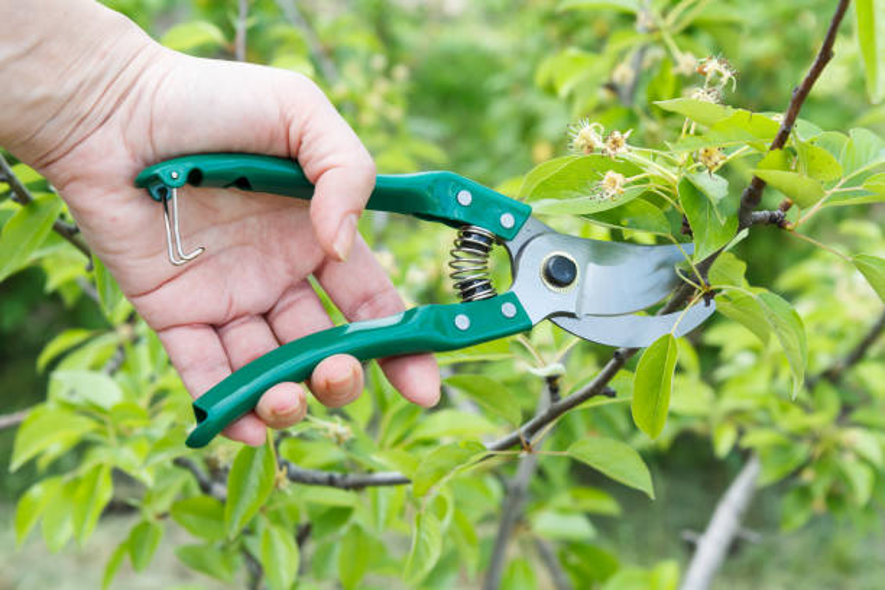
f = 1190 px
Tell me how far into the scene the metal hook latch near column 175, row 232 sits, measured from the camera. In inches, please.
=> 15.5 inches
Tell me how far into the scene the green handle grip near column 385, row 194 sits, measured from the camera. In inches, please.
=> 15.5 inches
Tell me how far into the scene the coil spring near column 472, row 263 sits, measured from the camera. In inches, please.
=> 16.1 inches
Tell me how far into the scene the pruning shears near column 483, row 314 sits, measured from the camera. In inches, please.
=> 15.4 inches
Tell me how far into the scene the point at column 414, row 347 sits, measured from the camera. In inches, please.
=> 15.2 inches
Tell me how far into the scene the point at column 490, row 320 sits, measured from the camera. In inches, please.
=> 15.4 inches
